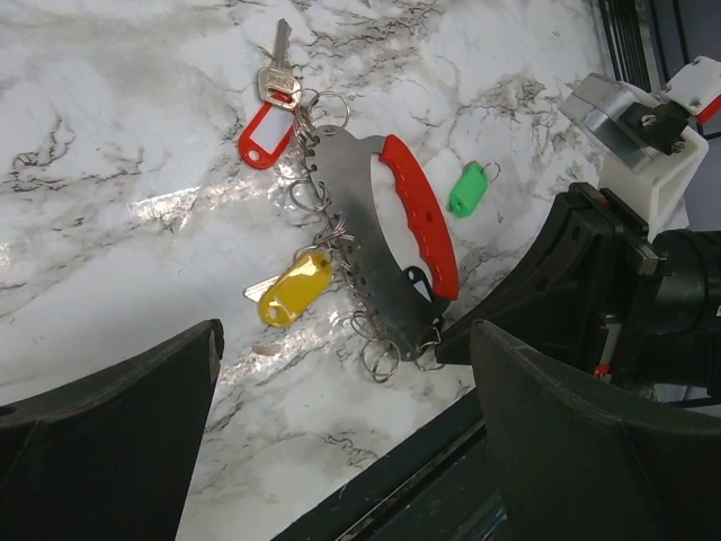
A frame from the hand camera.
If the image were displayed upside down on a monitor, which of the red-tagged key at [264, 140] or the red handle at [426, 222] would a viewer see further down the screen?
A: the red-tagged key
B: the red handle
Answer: A
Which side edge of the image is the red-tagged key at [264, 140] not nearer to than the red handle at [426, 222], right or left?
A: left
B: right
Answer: B
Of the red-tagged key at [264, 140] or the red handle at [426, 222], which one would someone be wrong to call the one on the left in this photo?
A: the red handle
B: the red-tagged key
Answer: A
